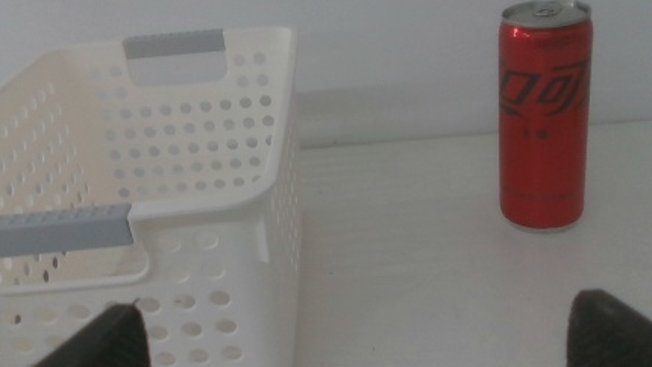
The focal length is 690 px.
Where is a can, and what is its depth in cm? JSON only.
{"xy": [545, 116], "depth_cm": 41.0}
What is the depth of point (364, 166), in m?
0.610
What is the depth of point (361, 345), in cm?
39.6
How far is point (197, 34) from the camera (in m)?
0.485
